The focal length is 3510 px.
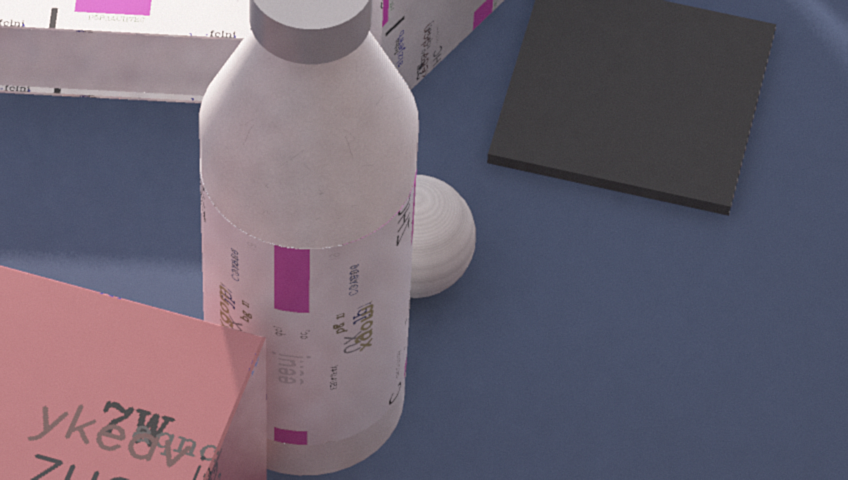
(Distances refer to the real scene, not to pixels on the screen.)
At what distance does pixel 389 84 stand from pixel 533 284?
15.1 centimetres

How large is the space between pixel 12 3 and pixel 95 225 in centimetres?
7.0

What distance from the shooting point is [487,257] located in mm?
1013

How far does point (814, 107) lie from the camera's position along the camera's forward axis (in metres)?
1.05

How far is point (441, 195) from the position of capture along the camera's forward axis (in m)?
0.98

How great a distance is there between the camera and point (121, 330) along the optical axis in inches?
35.43

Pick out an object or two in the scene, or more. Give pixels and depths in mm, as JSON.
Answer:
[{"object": "bottle", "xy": [313, 224], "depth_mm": 876}]

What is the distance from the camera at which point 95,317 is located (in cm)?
90.2

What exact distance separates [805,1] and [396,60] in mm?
136

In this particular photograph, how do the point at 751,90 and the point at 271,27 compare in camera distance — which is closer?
the point at 271,27

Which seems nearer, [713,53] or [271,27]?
[271,27]

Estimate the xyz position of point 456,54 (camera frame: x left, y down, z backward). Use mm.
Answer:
(-10, -56, -1059)

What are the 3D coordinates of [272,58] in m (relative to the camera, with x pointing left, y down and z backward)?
(0.037, -0.044, -0.853)

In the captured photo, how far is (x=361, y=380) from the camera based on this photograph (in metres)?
0.94

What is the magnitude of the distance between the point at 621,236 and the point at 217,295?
150 millimetres

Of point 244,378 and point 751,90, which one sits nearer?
point 244,378

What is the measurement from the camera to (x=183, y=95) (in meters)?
1.04

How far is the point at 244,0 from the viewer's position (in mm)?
1029
